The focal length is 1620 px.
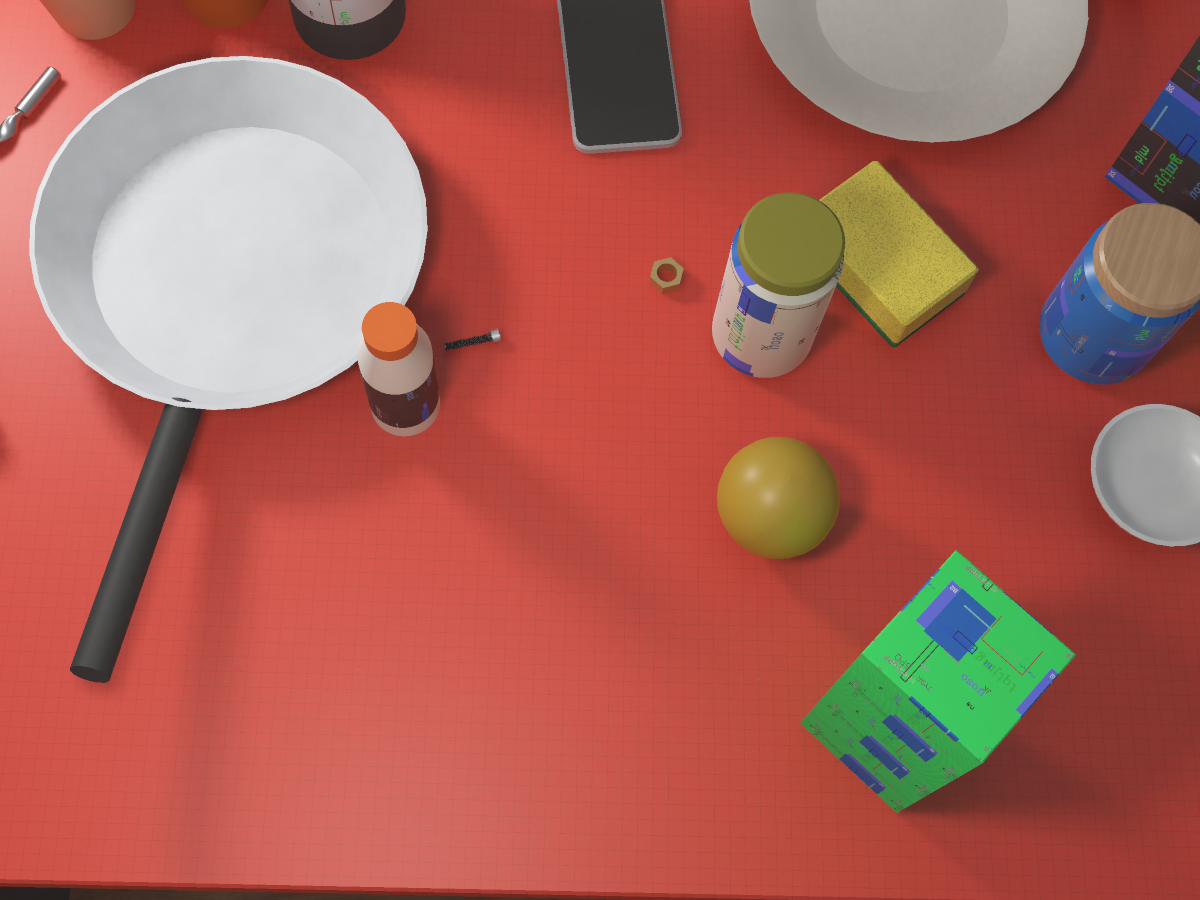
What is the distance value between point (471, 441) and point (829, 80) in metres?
0.343

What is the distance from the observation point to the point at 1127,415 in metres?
0.989

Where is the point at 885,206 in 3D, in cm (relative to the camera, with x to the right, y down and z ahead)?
(17.9, -15.3, 101.5)

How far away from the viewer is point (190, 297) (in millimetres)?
1012

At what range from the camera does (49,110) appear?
1.057m

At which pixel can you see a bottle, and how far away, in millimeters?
[398, 370], 904 millimeters

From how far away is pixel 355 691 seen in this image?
93.8cm

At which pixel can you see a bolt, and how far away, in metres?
(473, 340), 1.007 metres

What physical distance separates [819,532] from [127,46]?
561 mm

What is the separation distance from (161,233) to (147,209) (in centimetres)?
2.0

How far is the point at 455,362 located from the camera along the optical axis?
1009mm

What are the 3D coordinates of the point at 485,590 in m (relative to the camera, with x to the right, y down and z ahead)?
(-0.068, 0.083, 0.961)

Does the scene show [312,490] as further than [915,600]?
Yes

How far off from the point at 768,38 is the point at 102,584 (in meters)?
0.549

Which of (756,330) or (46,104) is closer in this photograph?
(756,330)

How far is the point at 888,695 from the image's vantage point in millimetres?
779

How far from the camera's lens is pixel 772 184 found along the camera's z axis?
1059 millimetres

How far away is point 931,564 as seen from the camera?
0.977m

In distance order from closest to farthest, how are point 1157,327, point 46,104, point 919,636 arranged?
point 919,636, point 1157,327, point 46,104
